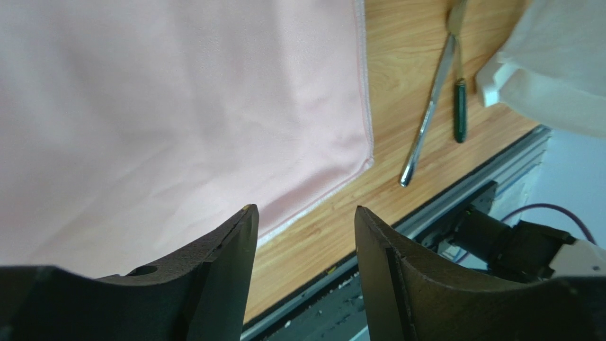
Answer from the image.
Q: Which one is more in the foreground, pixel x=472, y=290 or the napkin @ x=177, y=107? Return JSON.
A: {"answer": "pixel x=472, y=290"}
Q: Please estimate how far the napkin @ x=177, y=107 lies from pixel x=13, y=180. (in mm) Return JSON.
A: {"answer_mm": 81}
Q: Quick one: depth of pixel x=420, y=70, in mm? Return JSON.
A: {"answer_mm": 284}
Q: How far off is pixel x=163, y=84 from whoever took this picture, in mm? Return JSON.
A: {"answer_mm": 162}
